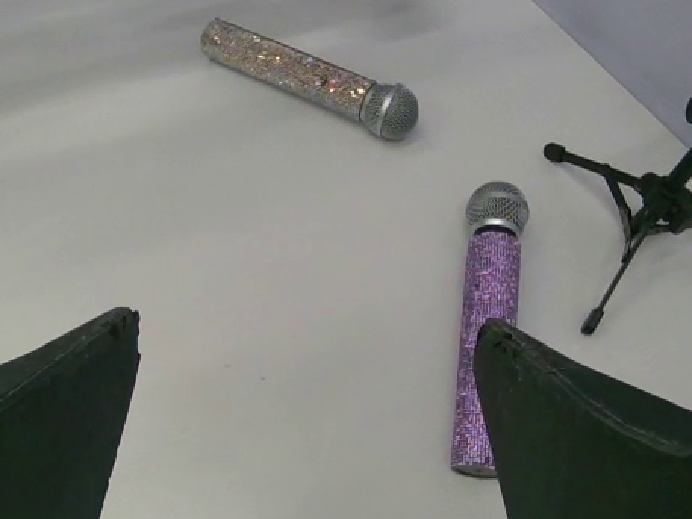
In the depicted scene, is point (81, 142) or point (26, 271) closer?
point (26, 271)

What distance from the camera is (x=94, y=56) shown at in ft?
1.946

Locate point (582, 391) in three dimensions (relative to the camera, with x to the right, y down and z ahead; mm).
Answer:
(37, 21, 96)

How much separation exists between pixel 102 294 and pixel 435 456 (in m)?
0.274

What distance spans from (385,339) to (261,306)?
9.8 centimetres

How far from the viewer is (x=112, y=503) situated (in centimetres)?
36.9

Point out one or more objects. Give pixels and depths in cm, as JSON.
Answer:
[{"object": "silver glitter microphone", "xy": [299, 68], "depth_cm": 55.7}, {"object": "black tripod stand", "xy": [668, 197], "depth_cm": 46.9}, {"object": "purple glitter microphone", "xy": [492, 288], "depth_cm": 44.3}]

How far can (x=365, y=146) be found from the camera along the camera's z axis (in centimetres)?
55.9

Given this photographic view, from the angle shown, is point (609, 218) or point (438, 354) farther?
point (609, 218)

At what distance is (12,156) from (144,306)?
20.4 centimetres

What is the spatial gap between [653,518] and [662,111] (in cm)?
65.9

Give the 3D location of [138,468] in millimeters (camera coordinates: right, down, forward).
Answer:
(-136, 137, 382)

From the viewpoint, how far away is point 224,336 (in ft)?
1.442

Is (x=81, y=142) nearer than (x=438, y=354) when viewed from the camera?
No

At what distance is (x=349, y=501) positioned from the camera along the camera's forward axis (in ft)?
1.261

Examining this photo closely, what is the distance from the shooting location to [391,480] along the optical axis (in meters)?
0.395

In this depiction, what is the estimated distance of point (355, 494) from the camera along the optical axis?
388 mm

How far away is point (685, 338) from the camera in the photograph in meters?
0.480
